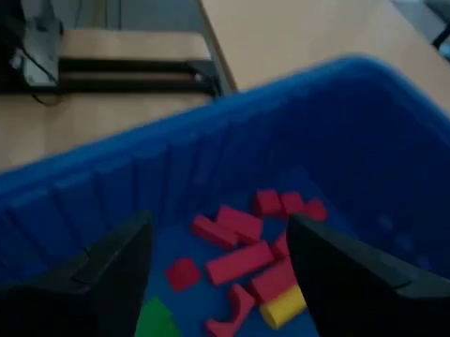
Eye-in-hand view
Which way, up or down in the wrist camera picture, should the jaws move so they point straight at the yellow block at x=283, y=308? down
What depth would a depth sensor at the camera report for the yellow block at x=283, y=308 in cm? A rough figure will do. Just the number. 36
Where does the yellow block at x=283, y=308 sit laterally compared with the fingertips in cm? A rough figure will do. right by 10
